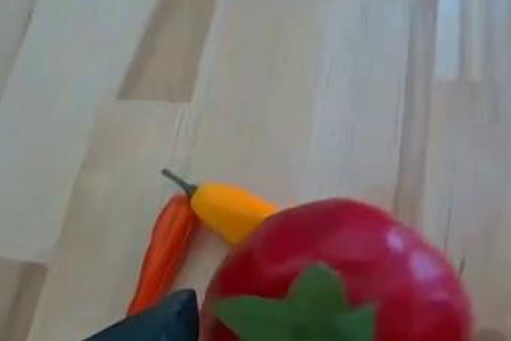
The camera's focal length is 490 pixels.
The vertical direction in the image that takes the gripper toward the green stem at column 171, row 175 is up.
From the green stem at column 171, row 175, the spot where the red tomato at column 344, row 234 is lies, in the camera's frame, 61 millimetres to the right, 21 millimetres down and 78 millimetres back.
